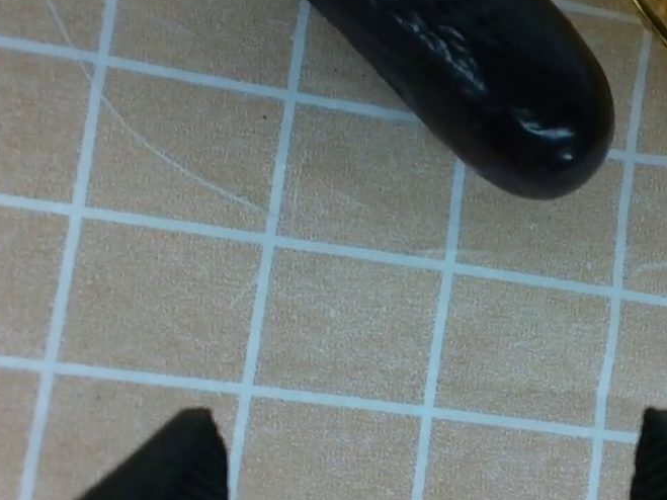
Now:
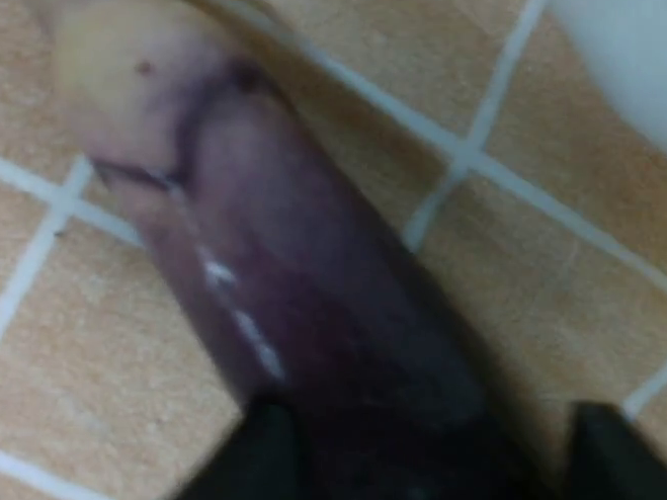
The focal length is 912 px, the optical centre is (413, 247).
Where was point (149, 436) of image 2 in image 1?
[217, 31]
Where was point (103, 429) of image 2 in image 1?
[191, 33]
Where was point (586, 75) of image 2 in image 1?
out of view
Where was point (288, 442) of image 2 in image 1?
on the gripper
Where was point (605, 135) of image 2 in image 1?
out of view
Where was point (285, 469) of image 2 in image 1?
on the gripper
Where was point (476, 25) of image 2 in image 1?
out of view
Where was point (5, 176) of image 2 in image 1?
out of view
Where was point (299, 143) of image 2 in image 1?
out of view
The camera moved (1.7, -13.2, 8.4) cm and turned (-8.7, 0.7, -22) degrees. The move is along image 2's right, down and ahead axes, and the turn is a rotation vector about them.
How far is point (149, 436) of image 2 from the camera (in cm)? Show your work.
Same point in image 1: (217, 31)
Lens distortion: small
With the camera's turn undone = (217, 31) rotated by (8.7, -0.7, 22) degrees = (322, -184)
Parallax in y = -184 - 436 = -620 px
Pixels from centre = -184 - 247 = -431 px
Depth = (focal length * move down - pixels from centre * move ahead) / parallax = (912 * (-13.2) - (-431) * 8.4) / (-620) = (-12038.4 - (-3620.4)) / (-620) = -8418 / (-620) = 13.6 cm
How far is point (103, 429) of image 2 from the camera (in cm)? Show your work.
Same point in image 1: (191, 33)
Lens distortion: small
With the camera's turn undone = (191, 33) rotated by (8.7, -0.7, 22) degrees = (296, -193)
Parallax in y = -193 - 429 = -622 px
Pixels from centre = -193 - 247 = -440 px
Depth = (focal length * move down - pixels from centre * move ahead) / parallax = (912 * (-13.2) - (-440) * 8.4) / (-622) = (-12038.4 - (-3696)) / (-622) = -8342.4 / (-622) = 13.4 cm
